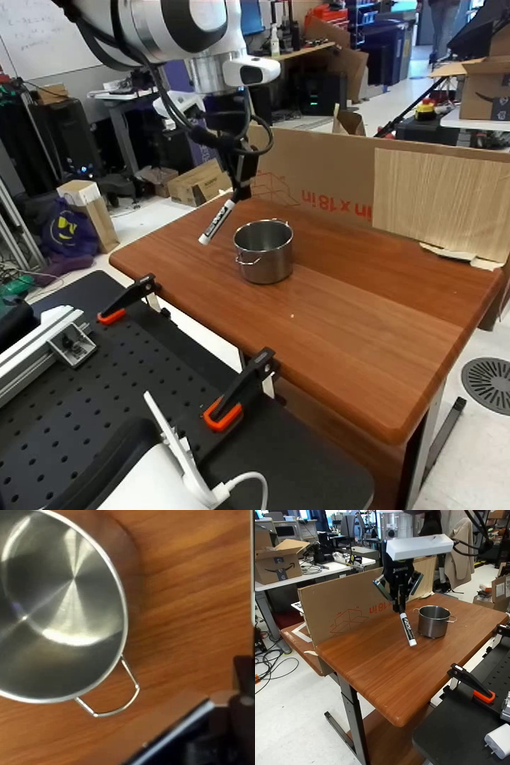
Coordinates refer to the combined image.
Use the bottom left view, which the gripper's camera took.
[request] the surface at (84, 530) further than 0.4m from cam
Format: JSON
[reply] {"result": false}
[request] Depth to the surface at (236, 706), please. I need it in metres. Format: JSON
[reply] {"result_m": 0.121}
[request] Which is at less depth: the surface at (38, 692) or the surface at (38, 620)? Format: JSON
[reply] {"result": "surface at (38, 692)"}
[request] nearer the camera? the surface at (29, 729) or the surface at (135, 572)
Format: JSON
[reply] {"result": "surface at (135, 572)"}
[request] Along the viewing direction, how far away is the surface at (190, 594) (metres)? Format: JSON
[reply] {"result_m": 0.259}
